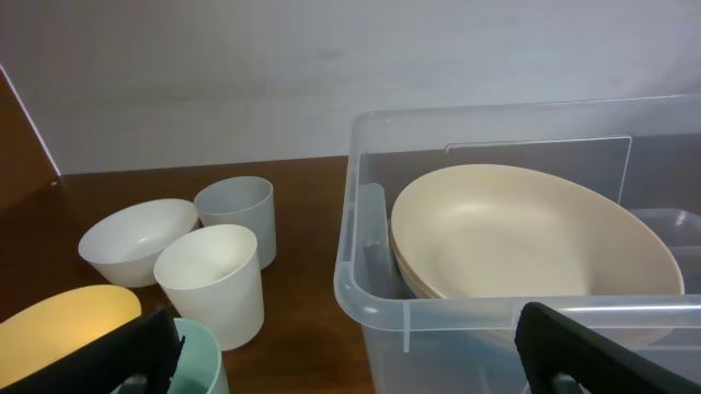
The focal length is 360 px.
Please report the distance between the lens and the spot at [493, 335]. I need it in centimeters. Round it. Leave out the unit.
12
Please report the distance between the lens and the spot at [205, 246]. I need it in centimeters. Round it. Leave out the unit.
31
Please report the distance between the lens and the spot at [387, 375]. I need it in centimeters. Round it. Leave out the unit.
16
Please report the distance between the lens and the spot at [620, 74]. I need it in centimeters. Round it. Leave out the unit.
56
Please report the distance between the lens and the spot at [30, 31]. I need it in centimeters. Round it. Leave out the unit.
55
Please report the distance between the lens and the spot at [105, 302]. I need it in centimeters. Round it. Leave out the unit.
30
